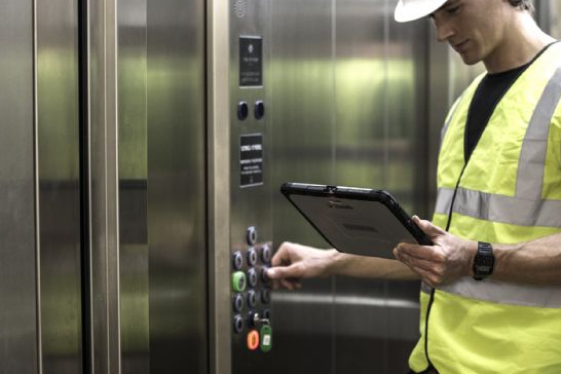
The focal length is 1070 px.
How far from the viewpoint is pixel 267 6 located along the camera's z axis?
8.94ft

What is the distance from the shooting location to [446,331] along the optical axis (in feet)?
8.16

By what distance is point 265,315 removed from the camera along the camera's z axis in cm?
277

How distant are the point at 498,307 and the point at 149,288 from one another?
80 centimetres

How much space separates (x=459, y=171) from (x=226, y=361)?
2.45 ft

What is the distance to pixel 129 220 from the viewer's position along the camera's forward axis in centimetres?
240

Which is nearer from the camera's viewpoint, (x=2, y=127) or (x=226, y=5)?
(x=2, y=127)

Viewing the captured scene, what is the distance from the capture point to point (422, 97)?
3.53 meters

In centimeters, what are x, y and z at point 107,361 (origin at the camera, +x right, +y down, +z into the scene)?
(-39, 40, 242)

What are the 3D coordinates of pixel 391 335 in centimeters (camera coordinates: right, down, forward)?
(36, 49, 348)

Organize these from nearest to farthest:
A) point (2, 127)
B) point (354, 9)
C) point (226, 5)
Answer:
point (2, 127) → point (226, 5) → point (354, 9)

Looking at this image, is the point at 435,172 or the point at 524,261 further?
the point at 435,172

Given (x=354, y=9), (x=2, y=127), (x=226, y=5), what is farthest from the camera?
(x=354, y=9)

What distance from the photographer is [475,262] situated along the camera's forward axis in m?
2.28

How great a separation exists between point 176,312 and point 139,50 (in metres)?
0.63

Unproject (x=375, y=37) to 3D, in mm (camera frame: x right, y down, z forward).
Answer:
(292, -459, 3277)

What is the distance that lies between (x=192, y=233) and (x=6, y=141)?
1.86 ft

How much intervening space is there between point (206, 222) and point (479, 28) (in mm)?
797

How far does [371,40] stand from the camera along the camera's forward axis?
3259mm

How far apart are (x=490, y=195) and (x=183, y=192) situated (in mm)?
717

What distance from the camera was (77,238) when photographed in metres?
2.38

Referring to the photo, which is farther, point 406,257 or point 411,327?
point 411,327

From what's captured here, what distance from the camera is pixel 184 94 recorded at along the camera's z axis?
8.27 feet
